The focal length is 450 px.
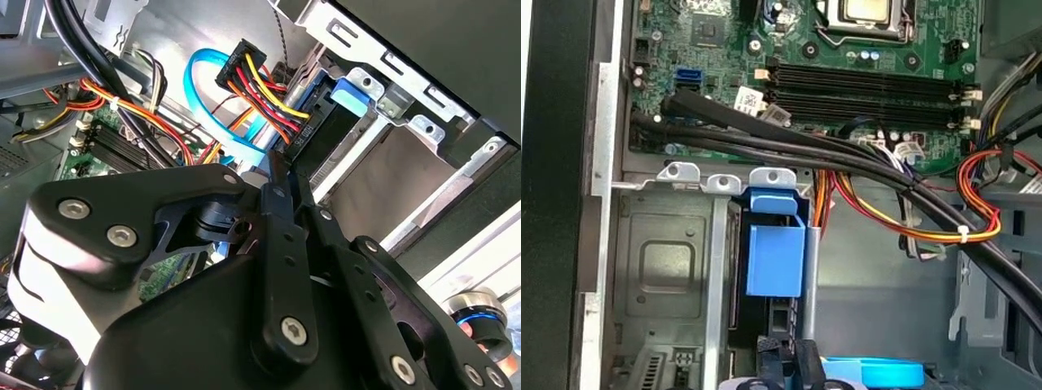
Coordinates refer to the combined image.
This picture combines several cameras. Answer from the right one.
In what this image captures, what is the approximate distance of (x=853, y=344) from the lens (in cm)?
33.5

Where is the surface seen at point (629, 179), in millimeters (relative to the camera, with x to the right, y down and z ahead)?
(-103, -11, 298)

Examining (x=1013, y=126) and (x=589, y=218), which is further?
(x=1013, y=126)

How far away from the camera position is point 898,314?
1.119 feet

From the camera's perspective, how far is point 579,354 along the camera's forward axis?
14.2 cm

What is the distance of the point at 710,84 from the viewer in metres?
0.295

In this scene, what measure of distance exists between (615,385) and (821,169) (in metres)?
0.177

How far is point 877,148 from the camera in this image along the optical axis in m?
0.285

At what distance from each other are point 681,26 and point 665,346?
0.719 ft

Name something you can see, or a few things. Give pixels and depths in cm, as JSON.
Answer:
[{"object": "disk", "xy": [775, 257], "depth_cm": 16.4}]

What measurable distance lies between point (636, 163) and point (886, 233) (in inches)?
7.42

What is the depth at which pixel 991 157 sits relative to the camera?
321mm

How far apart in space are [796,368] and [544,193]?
3.77 inches

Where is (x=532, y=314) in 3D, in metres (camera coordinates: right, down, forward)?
(-0.077, 0.037, 0.134)

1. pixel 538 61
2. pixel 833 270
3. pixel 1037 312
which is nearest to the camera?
pixel 538 61

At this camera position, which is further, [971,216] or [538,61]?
[971,216]

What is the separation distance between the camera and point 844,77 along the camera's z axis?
1.011 ft

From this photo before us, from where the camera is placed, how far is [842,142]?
9.98 inches
